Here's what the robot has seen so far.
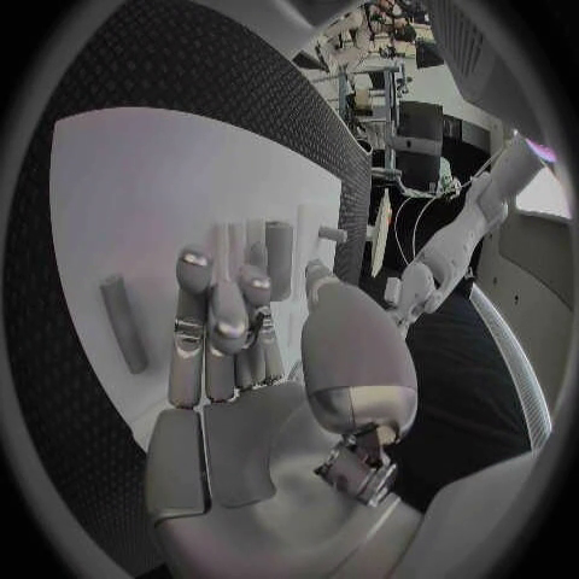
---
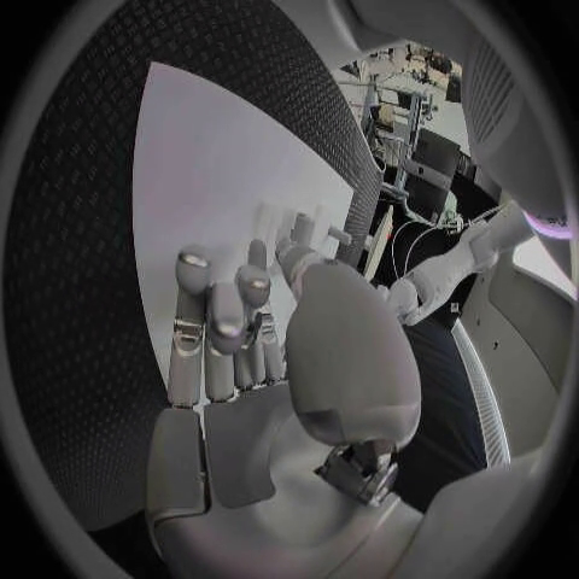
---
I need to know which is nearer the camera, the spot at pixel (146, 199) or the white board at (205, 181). the spot at pixel (146, 199)
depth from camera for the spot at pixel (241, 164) 11.8 cm
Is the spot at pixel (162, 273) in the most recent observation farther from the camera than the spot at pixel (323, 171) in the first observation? no
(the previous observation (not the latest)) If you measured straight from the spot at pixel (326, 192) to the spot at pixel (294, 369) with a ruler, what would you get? 25.8 cm
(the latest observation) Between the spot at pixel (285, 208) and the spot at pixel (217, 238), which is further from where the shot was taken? the spot at pixel (285, 208)
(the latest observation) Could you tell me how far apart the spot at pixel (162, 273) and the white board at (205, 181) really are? 6.3 cm
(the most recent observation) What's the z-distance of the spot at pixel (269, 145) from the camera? 12.9 cm
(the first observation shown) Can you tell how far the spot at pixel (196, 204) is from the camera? 10.0 cm
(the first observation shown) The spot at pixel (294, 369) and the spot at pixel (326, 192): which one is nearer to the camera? the spot at pixel (326, 192)
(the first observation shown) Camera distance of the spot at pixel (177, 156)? 7.9 cm
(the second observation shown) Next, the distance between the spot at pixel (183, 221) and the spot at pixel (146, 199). 3.1 cm
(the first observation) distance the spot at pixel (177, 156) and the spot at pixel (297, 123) 15.2 cm
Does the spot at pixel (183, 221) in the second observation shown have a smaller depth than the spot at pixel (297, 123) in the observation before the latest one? yes
